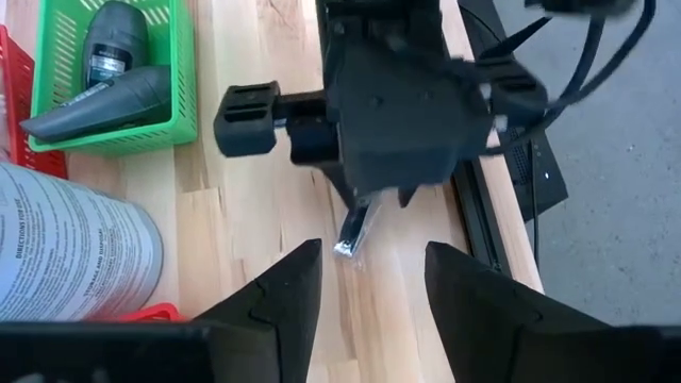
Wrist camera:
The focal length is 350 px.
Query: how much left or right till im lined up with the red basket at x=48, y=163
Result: left 257 mm
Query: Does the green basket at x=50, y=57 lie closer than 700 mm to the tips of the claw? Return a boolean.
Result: true
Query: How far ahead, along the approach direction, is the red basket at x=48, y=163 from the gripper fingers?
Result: 183 mm
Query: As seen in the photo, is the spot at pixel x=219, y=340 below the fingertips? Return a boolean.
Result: true
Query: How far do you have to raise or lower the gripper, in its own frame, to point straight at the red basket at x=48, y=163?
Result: down 23 mm
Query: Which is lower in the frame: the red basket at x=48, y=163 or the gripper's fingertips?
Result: the gripper's fingertips
